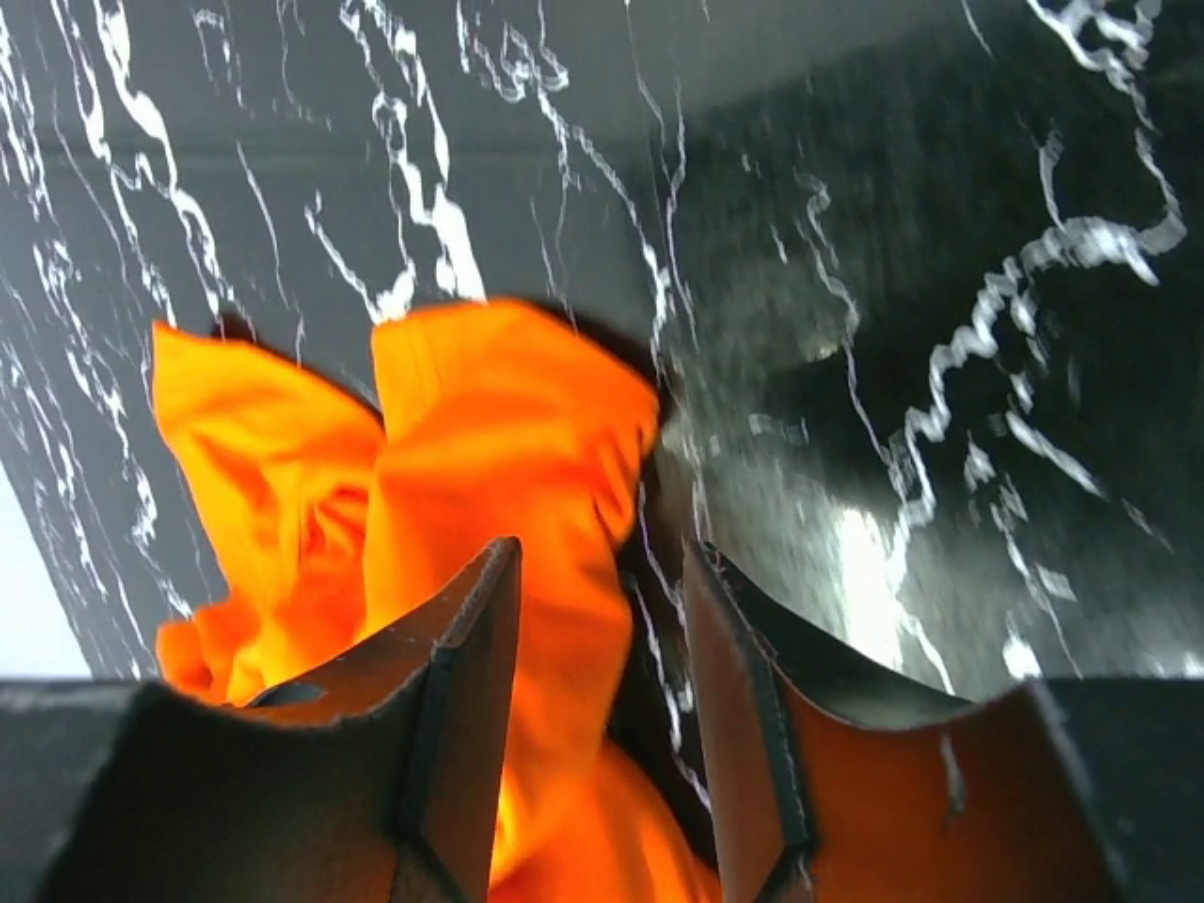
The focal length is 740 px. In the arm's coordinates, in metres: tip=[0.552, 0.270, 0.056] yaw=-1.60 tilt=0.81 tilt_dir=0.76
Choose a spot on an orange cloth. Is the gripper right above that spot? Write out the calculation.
Orange cloth: pixel (341, 518)
Where the gripper would land: (700, 495)
Error right in the picture: about -0.119 m
Error up in the picture: about -0.027 m
Picture right, in the arm's axes = (cos(yaw), sin(yaw)) = (cos(-1.60), sin(-1.60)) = (-0.029, -1.000)
Picture up, in the arm's axes = (-sin(yaw), cos(yaw)) = (1.000, -0.029)
Move = error right * picture right + error up * picture up = -0.119 * (-0.029, -1.000) + (-0.027) * (1.000, -0.029) = (-0.024, 0.120) m
New position = tip + move = (0.552, 0.270) + (-0.024, 0.120) = (0.528, 0.390) m
Length of the move = sqrt((-0.024)^2 + 0.120^2) = 0.122 m
Lined up (within 0.02 m)? 0.122 >= 0.02, so no
